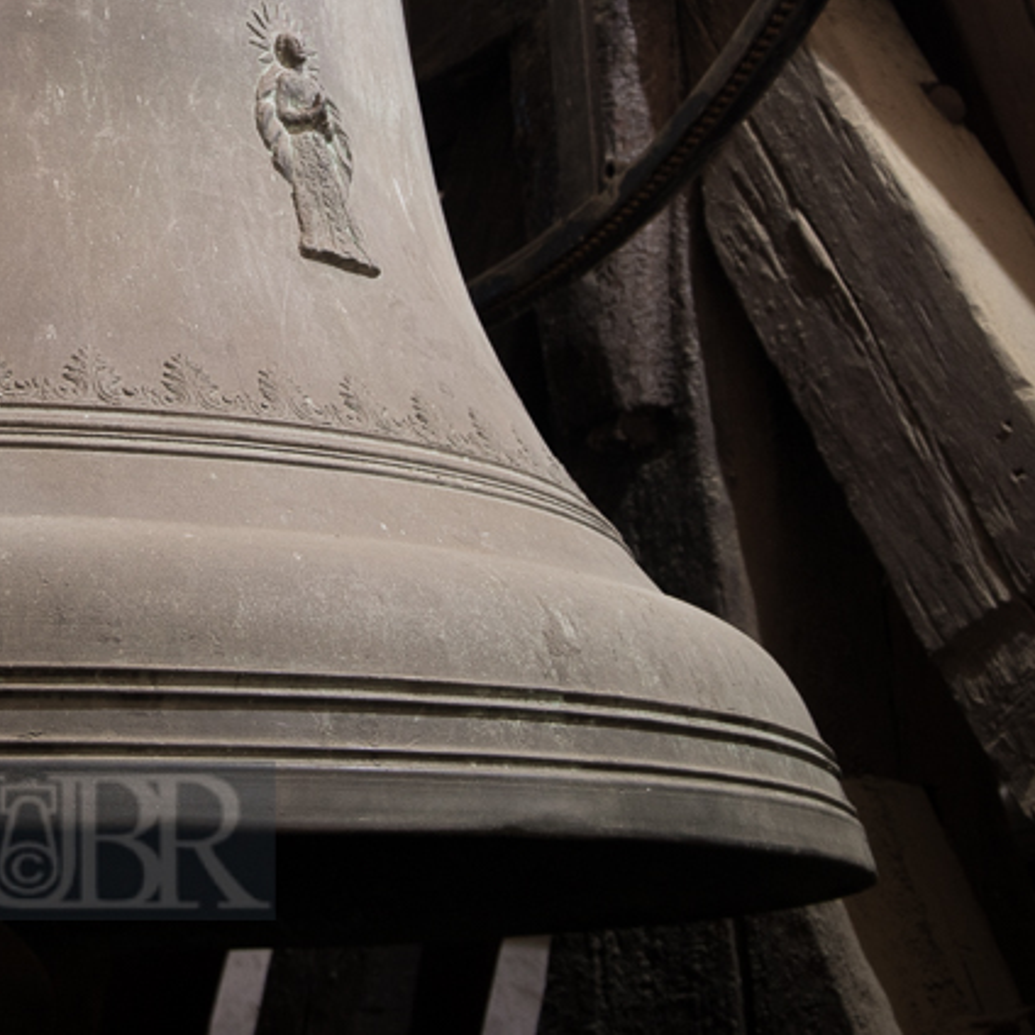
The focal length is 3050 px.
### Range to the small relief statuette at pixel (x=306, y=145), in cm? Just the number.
196.8

